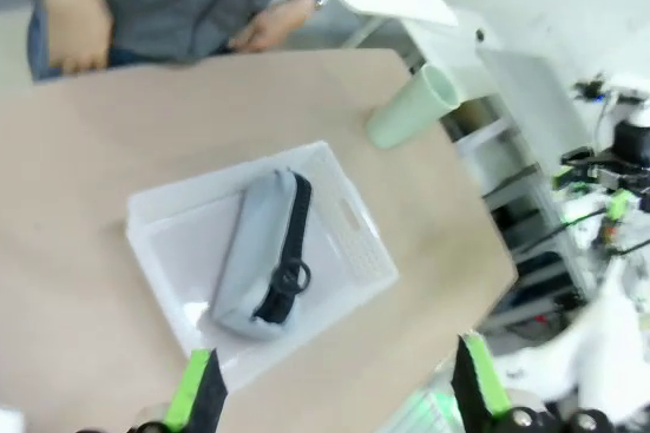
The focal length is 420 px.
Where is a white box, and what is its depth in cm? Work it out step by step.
Location: (182, 223)
Opposite edges: (220, 170), (305, 341)
Apparent size = sqrt((305 - 220)^2 + (341 - 170)^2) = 191 px
Actual size: about 21.1 cm
Distance from the camera = focal length * actual size / apparent size = 420 * 21.1 / 191 = 46.4 cm
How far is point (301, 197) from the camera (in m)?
0.503
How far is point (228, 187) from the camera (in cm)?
51.0
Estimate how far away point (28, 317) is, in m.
0.354
